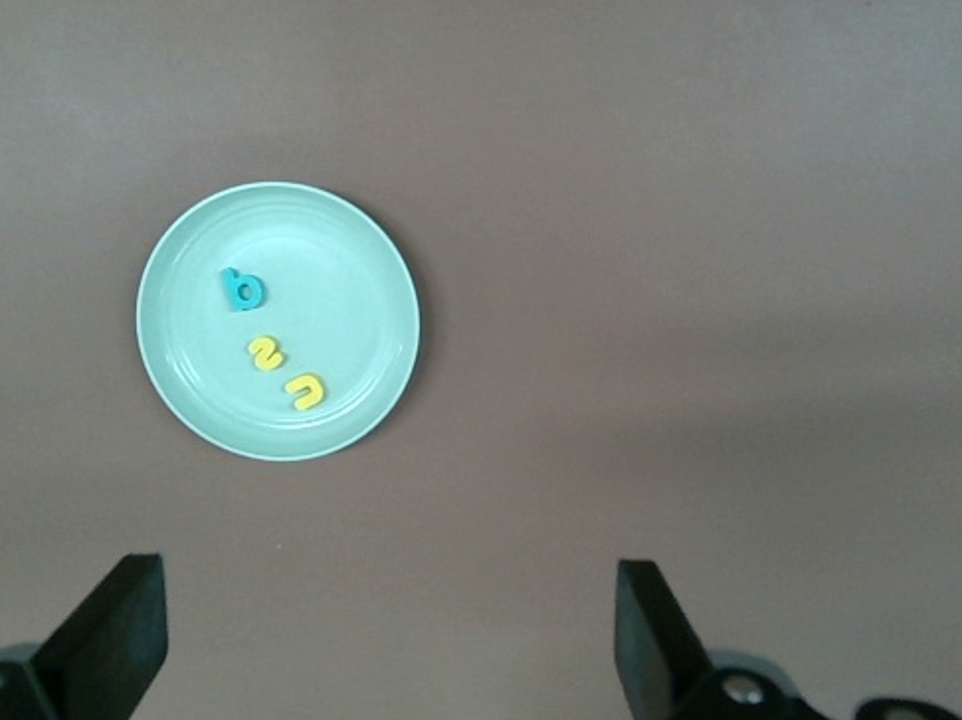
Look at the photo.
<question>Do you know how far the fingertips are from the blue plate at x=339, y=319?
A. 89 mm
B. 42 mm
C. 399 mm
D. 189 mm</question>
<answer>C</answer>
